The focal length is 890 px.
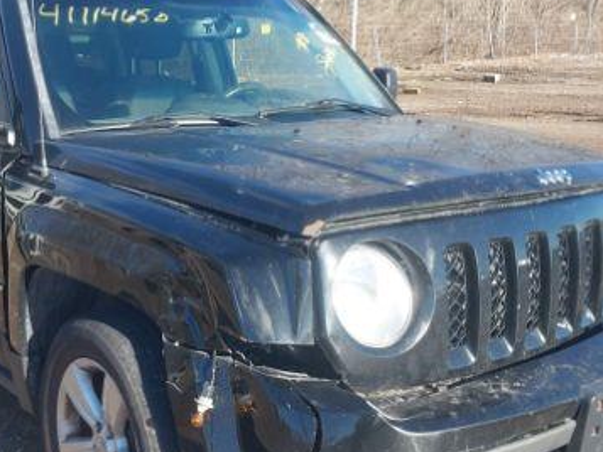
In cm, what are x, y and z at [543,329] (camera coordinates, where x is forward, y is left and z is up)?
(261, -69, -30)

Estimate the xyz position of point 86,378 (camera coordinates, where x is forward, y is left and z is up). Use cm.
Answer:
(275, 68, -48)

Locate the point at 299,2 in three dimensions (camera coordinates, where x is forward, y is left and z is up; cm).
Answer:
(447, 1, 112)

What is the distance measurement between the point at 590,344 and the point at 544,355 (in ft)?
0.58

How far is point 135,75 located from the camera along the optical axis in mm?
3376

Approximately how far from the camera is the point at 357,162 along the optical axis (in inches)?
105

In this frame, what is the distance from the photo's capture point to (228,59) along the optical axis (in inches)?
148

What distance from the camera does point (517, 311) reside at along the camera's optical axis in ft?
8.19

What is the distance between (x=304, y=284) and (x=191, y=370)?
0.38m

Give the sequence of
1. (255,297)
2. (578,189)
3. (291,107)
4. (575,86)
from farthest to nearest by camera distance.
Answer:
(575,86), (291,107), (578,189), (255,297)

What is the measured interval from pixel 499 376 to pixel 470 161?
2.21 feet

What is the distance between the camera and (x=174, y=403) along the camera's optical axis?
232cm

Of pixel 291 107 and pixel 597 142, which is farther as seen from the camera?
pixel 597 142

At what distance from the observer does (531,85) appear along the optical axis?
22.1 metres

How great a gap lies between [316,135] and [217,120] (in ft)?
1.35

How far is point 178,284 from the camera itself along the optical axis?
2320 mm

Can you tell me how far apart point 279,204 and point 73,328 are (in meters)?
0.85

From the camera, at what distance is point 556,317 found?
2638 mm

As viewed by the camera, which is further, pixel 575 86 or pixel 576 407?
pixel 575 86

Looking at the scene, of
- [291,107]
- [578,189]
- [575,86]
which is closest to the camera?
[578,189]

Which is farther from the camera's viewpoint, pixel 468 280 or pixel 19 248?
pixel 19 248

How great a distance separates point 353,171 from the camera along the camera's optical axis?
2550 millimetres

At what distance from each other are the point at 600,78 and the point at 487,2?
10009 millimetres
